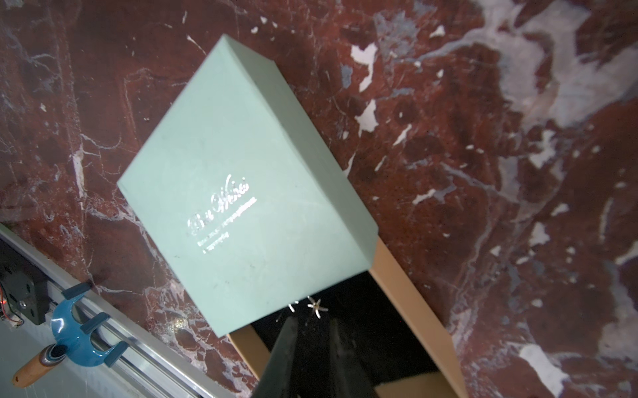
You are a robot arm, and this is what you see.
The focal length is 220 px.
If this photo were placed immediately to the left of another photo, would the marble be closer to the join than to this photo's outer edge?
Yes

Which side of the marble is its near side to the gripper, left or right, as the camera sees it?
Left

